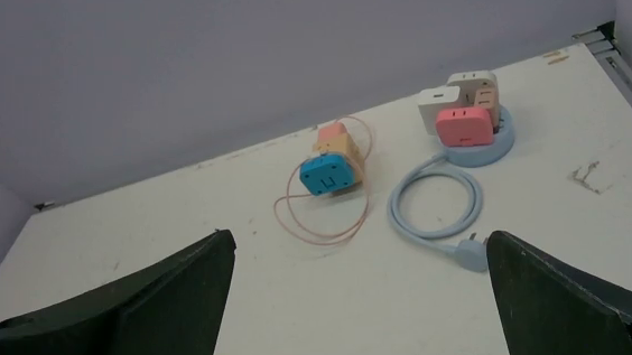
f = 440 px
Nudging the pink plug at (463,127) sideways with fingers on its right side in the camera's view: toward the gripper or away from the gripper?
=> toward the gripper
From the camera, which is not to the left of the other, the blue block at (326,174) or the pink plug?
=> the pink plug
